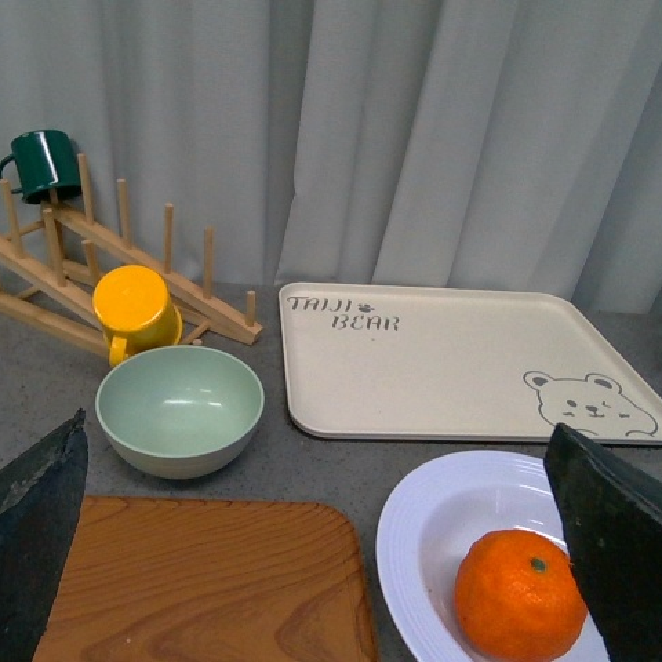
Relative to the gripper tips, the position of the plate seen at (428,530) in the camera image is lower.
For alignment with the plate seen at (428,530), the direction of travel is right.
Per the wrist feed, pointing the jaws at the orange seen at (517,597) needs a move down.
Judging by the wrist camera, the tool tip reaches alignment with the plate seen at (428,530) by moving down.
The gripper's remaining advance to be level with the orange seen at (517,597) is 11.6 cm.
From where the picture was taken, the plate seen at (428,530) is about 39.4 cm away.
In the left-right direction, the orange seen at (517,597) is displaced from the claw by 13.5 cm right.
